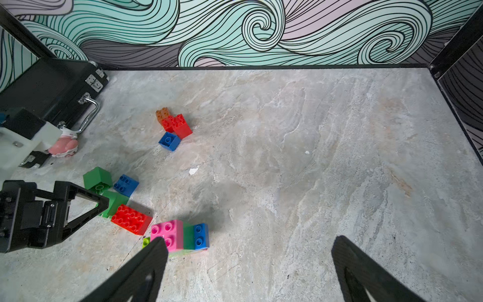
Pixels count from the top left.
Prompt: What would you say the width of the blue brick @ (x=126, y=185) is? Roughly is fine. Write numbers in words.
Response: thirty-seven millimetres

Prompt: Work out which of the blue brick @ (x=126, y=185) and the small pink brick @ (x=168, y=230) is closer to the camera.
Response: the small pink brick

